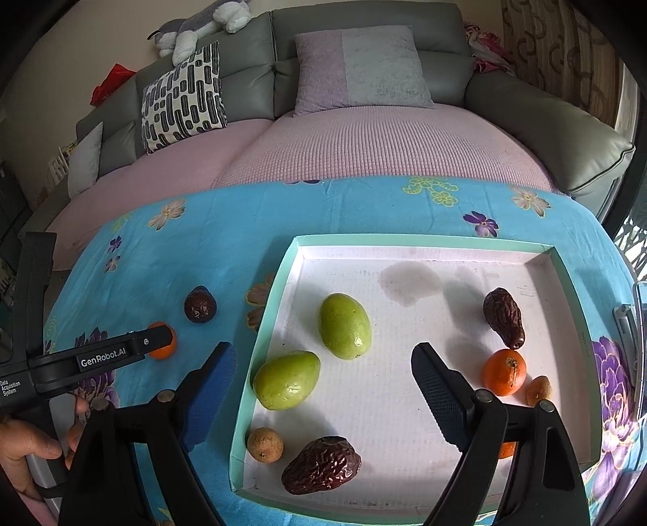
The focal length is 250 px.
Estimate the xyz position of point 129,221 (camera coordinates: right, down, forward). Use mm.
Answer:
(-405, -119, 394)

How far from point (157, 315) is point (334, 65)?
744 millimetres

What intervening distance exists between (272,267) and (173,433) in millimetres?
219

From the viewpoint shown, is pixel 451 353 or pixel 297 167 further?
pixel 297 167

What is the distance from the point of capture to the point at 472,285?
0.21 m

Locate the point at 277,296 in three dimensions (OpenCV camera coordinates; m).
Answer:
(-0.039, 0.015, 0.209)

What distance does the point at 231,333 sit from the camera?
0.722 ft

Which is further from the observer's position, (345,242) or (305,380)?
(345,242)

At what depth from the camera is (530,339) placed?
161 mm

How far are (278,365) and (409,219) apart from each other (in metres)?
0.22

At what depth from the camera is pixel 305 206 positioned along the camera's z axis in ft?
1.03

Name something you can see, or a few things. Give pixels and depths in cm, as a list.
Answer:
- tray (266, 319): 19.2 cm

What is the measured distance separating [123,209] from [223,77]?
26.20 inches

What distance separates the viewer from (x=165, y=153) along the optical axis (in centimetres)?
64.2

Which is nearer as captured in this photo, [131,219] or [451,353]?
[451,353]

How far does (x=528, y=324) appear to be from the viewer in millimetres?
169

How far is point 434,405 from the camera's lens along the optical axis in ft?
0.27

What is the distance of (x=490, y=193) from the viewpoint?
11.25 inches
